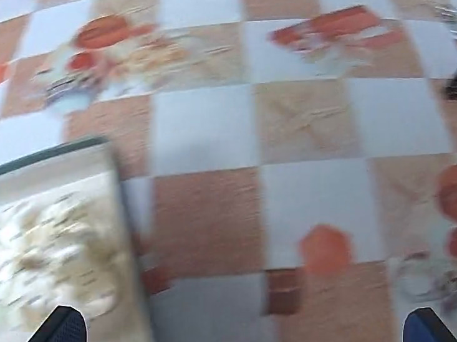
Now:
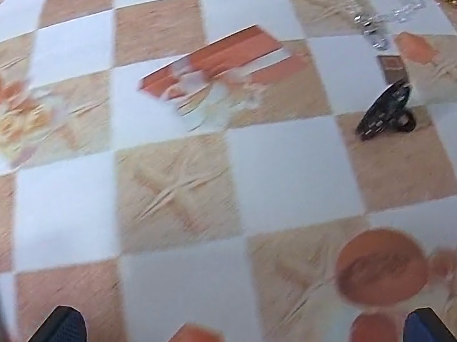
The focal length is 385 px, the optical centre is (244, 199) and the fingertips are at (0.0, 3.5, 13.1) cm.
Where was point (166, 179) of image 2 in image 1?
[299, 109]
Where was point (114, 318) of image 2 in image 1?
[253, 216]
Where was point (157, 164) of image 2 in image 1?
[290, 97]
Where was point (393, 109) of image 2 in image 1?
out of view
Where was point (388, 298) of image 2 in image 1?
out of view
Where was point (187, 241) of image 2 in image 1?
[319, 157]
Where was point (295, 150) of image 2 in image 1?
[399, 99]
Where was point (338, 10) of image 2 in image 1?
[423, 1]
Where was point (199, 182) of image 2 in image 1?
[326, 114]
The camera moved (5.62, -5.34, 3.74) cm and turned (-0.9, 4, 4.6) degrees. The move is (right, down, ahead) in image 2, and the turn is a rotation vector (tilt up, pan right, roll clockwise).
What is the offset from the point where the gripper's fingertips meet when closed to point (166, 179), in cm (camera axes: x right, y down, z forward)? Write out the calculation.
Match in image 1: (299, 109)
Lens distortion: small
Without the rotation = (299, 109) rotated by (0.9, -4, -4.6) degrees = (264, 100)
Disparity in x = 264 - 166 = 98 px
Pixels from centre = 264 - 244 = 20 px
Depth = (focal length * move right - pixels from centre * move ahead) / disparity = (385 * 5.62 - 20 * 3.74) / 98 = (2163.7 - 74.8) / 98 = 2088.9 / 98 = 21.3 cm
Right of the camera = (x - centre x) * depth / focal length = (166 - 244) * 21.3 / 385 = -4.3 cm
Down from the camera = (y - centre y) * depth / focal length = (179 - 199) * 21.3 / 385 = -1.1 cm
Offset = (right, down, depth) - fingertips = (-4.3, -1.1, 21.3) - (0.0, 3.5, 13.1) = (-4.3, -4.6, 8.2) cm
Between the fingers? no
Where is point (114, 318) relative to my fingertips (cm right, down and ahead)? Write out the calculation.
Match in image 1: (253, 216)
Lens distortion: too large to triangulate
Estimated depth ~ 18.0 cm
Right of the camera ~ -6.6 cm
Down from the camera ~ 6.0 cm
Offset = (right, down, depth) - fingertips = (-6.6, 6.0, 18.0) - (0.0, 3.5, 13.1) = (-6.6, 2.5, 4.9) cm
Between the fingers? no
